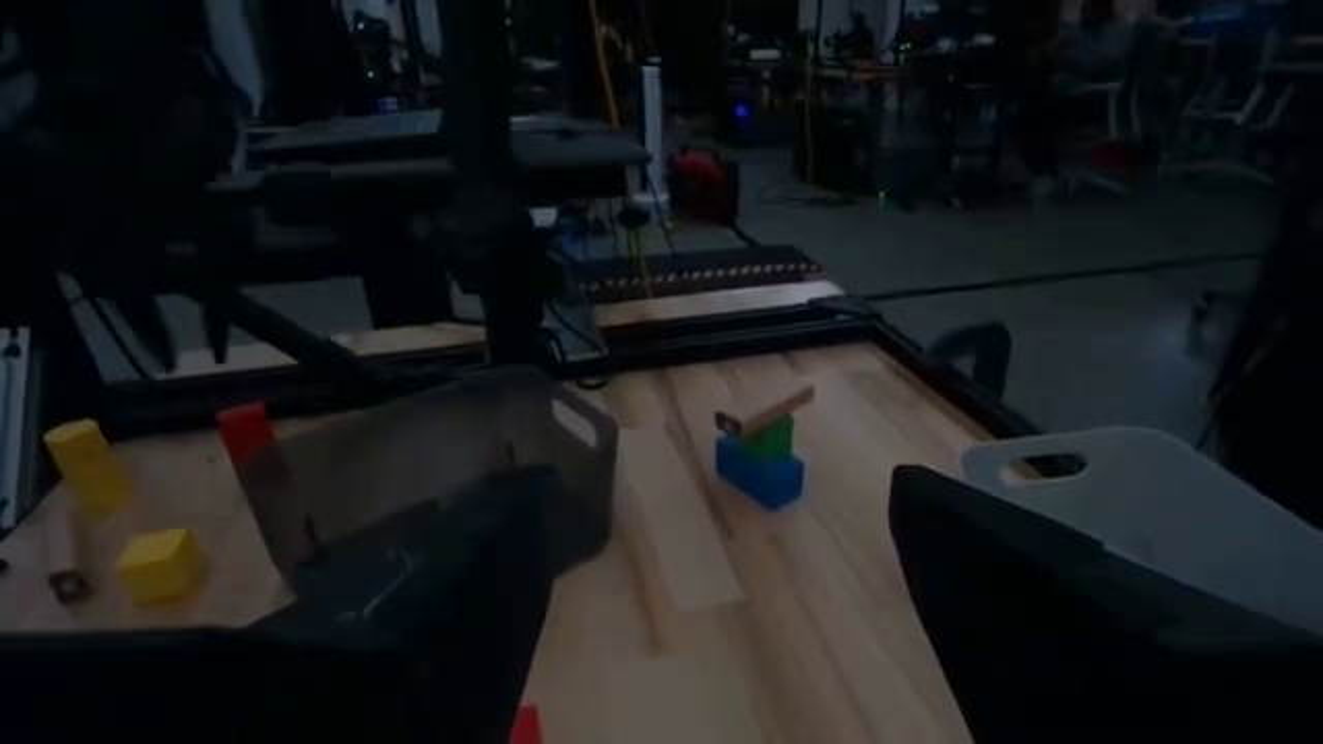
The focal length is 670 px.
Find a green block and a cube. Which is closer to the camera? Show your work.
Green block: pixel (770, 445), depth ≈ 45.6 cm
Cube: pixel (162, 561), depth ≈ 38.9 cm
Compare the depths: 38.9 < 45.6
Closer to the camera: cube
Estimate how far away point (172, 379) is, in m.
0.611
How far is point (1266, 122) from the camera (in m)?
3.969
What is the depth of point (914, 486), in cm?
9.7
